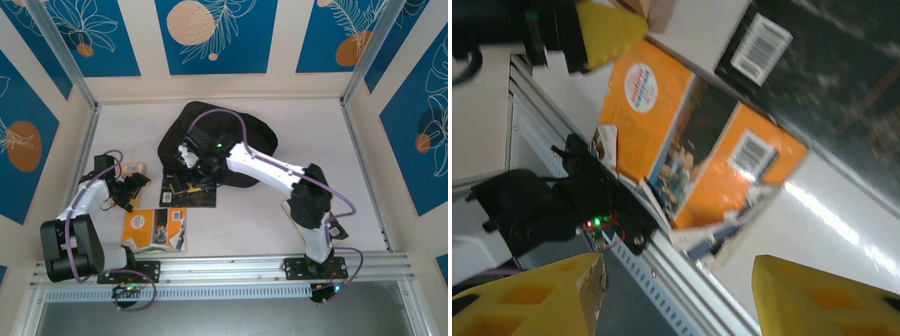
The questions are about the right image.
What distance is the surface at (621, 194) from the camera at?
Answer: 36.1 cm
Which has the larger depth value, the surface at (795, 304) or the orange book at (690, 133)?
Answer: the orange book at (690, 133)
Which is nearest the camera out of the surface at (604, 43) and the surface at (865, 112)?
Answer: the surface at (865, 112)
From where this photo was taken, how far away is the surface at (760, 157)?
Answer: 22.2 cm
For this image, determine the depth of the surface at (493, 15).
Answer: 15.1 cm
What depth would a depth sensor at the camera report for the surface at (747, 257)?
Answer: 26.4 cm
The orange book at (690, 133) from the surface at (493, 15), distance?
Answer: 16.7 cm
